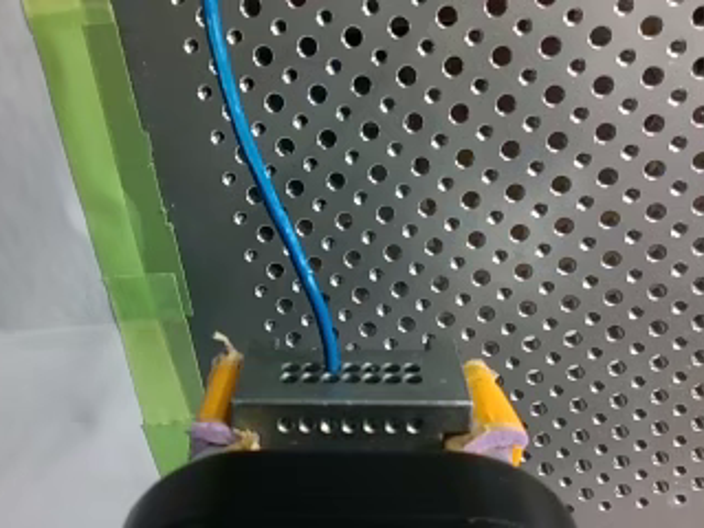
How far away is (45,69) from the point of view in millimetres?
295

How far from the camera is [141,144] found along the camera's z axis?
1.000ft

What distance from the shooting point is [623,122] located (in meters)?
0.29

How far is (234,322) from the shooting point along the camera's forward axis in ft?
1.12

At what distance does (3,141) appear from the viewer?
0.31 metres

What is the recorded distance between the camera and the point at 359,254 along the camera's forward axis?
323 millimetres

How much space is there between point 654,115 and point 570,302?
0.09m

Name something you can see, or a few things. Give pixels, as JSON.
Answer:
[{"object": "black perforated connector block", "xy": [348, 410]}, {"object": "blue cable", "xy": [269, 188]}]

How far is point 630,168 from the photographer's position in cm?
29.2

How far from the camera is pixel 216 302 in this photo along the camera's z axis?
339mm

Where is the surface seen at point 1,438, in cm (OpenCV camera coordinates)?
(-20.4, 10.2, 38.2)

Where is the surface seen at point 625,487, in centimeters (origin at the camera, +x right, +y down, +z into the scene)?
(15.0, 12.3, 36.4)

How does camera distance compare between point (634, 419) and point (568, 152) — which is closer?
point (568, 152)

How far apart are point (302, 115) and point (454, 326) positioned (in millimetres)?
127

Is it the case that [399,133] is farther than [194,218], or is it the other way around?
[194,218]

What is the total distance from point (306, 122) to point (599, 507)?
26.1 cm

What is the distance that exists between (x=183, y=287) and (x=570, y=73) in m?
0.21

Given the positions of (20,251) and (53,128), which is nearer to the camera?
(53,128)
